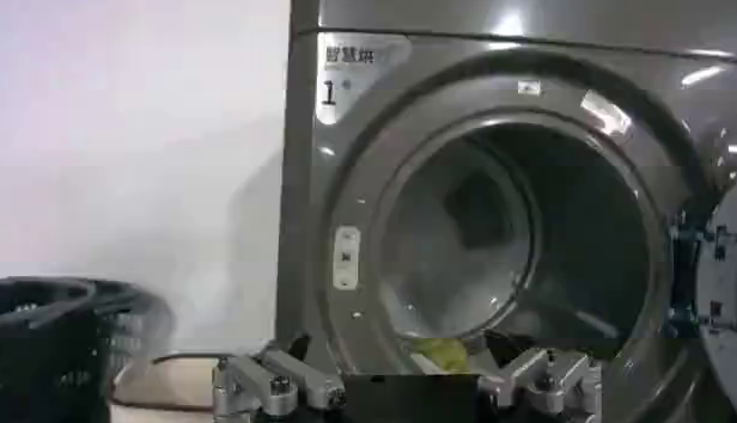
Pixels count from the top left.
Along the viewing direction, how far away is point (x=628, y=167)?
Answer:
24.7 centimetres
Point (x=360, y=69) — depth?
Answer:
23.4 centimetres
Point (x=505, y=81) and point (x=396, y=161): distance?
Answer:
8.5 centimetres
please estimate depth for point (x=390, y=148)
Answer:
23.9 centimetres
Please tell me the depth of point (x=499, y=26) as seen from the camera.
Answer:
23.9 centimetres
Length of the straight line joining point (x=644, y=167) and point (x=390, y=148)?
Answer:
16.3 centimetres
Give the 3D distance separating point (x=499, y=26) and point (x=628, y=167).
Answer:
12.0 centimetres
